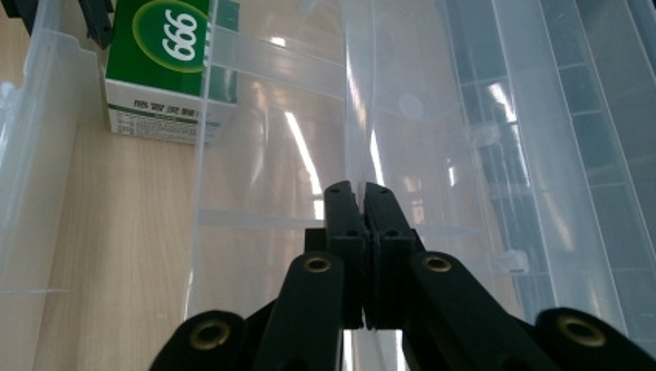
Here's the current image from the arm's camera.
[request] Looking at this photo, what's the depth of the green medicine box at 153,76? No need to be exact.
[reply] 207mm
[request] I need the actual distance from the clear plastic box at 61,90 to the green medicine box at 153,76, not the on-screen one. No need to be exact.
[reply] 49mm
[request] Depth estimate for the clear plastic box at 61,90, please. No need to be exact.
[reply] 189mm
